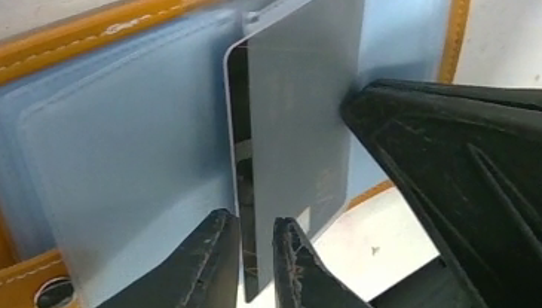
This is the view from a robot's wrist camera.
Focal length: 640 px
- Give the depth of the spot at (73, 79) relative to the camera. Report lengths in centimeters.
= 12.9
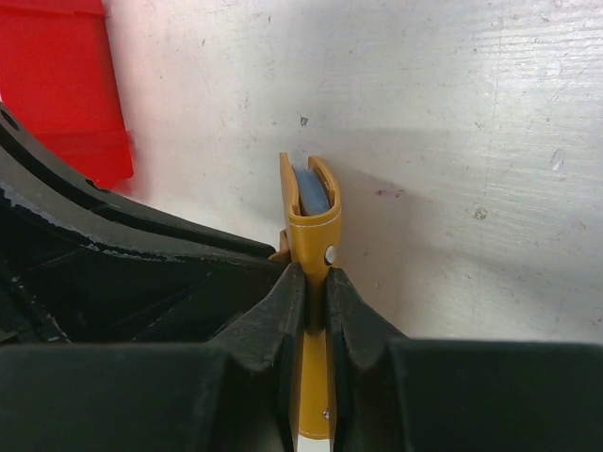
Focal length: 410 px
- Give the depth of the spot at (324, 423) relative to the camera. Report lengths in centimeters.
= 16.6
